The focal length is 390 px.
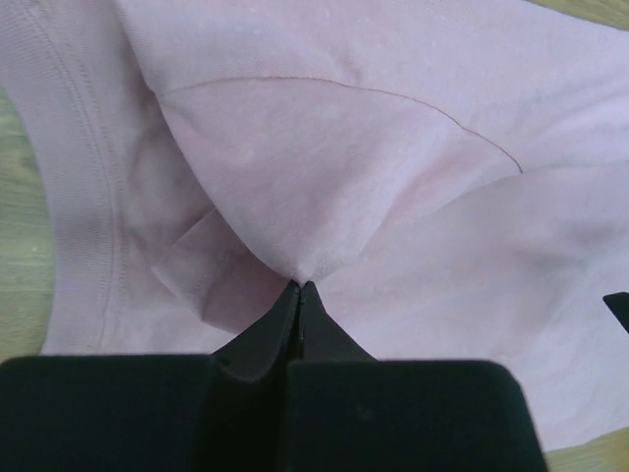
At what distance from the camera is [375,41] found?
0.184 metres

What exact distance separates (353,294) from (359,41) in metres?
0.134

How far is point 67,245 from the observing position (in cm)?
16.4

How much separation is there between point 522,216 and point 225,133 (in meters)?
0.201

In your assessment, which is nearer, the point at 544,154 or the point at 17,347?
the point at 17,347

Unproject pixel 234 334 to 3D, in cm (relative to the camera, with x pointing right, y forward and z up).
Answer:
(-4.5, 21.1, -5.2)

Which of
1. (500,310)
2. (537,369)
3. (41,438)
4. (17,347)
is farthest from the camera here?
(537,369)

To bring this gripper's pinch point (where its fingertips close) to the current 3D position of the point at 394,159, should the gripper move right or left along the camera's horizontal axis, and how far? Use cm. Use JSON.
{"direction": "right", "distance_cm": 4.4}

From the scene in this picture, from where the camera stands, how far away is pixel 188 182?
0.568ft

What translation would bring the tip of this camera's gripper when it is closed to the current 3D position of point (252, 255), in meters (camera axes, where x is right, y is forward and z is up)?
(-0.026, 0.040, 0.012)

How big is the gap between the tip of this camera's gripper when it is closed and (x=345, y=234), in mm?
37

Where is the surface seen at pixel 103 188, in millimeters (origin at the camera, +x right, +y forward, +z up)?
(-90, 161, 22)

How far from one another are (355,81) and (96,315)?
16.4 cm

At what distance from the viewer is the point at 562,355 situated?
0.342 metres

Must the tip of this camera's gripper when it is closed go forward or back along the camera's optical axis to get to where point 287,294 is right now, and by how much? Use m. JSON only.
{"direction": "back", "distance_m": 0.023}

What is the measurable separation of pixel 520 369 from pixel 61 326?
0.332 meters

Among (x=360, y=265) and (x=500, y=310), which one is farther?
(x=500, y=310)

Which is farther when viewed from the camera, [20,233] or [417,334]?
[417,334]

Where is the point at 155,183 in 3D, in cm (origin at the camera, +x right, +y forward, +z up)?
(-7.1, 16.8, 2.5)

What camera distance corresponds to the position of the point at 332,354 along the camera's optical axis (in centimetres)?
7.9

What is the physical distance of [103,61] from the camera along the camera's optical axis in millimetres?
148

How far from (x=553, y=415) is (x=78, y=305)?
1.379 ft

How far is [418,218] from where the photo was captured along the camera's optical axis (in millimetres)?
222

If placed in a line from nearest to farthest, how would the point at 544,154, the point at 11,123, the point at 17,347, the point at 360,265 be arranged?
1. the point at 11,123
2. the point at 17,347
3. the point at 360,265
4. the point at 544,154

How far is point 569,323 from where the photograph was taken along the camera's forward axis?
0.328 metres

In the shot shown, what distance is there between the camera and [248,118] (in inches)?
6.48

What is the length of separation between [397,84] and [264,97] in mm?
71
